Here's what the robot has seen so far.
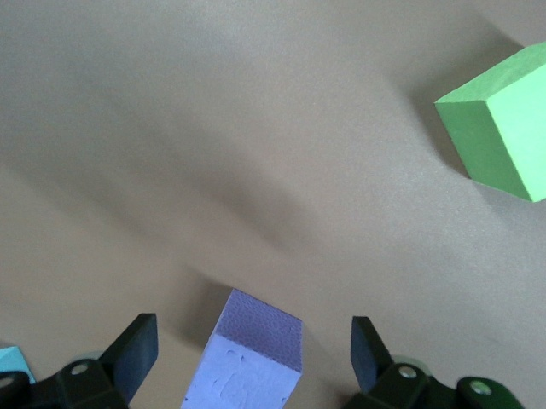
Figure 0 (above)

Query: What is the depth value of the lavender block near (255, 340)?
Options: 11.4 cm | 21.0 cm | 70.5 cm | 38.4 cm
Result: 21.0 cm
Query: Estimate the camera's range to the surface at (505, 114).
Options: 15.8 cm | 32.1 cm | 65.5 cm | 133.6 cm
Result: 15.8 cm
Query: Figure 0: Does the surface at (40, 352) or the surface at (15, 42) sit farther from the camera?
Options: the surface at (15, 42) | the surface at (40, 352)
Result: the surface at (40, 352)
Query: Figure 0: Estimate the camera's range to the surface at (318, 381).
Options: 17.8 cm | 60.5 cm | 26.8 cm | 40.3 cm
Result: 26.8 cm
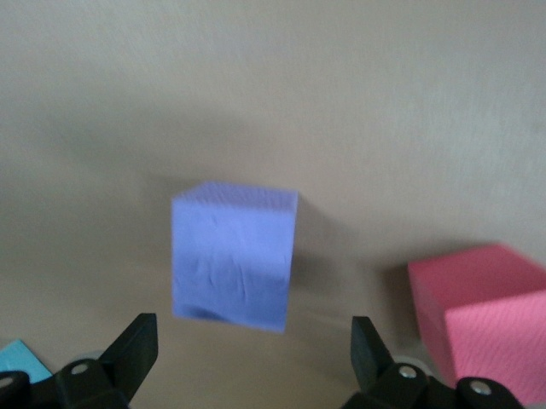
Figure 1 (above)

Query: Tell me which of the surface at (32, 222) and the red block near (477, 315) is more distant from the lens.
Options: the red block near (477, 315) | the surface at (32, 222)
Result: the surface at (32, 222)
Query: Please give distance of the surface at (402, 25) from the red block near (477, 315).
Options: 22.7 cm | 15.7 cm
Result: 15.7 cm
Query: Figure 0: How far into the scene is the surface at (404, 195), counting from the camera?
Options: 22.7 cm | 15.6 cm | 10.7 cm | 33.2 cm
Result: 22.7 cm
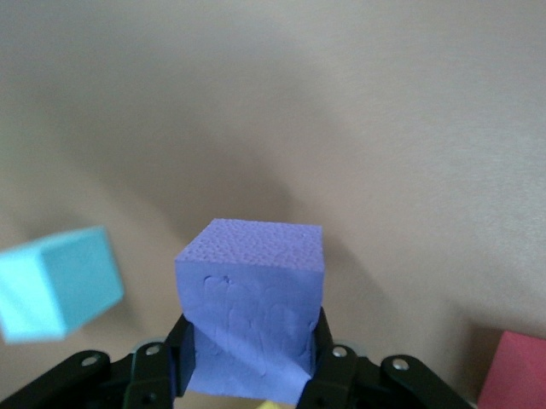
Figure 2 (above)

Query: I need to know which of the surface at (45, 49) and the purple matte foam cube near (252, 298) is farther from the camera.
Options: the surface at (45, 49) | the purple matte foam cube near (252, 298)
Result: the surface at (45, 49)
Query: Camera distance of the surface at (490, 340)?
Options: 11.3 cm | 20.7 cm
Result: 20.7 cm
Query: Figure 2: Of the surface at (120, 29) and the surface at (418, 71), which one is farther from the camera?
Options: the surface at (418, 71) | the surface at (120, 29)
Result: the surface at (120, 29)
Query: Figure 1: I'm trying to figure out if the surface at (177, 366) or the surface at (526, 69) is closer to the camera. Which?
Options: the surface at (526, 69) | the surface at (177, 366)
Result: the surface at (526, 69)
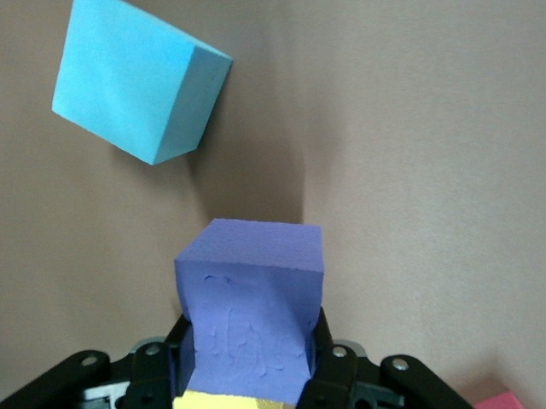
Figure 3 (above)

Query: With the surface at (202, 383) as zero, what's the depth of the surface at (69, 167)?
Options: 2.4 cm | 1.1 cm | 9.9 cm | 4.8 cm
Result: 9.9 cm
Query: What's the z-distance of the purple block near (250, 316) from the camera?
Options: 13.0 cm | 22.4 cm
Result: 13.0 cm
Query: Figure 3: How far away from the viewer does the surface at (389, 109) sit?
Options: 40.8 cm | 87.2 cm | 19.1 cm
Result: 19.1 cm
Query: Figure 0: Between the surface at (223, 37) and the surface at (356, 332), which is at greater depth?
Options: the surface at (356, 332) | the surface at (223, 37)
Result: the surface at (223, 37)
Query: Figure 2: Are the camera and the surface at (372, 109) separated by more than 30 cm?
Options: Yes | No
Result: No
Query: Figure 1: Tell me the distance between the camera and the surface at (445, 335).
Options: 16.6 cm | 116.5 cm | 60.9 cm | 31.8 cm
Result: 16.6 cm
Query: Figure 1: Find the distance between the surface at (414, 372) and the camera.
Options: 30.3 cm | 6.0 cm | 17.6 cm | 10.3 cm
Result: 10.3 cm
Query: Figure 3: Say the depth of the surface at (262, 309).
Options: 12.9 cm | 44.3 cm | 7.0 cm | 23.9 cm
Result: 12.9 cm
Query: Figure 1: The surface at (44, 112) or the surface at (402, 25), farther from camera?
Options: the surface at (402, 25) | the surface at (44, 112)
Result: the surface at (44, 112)
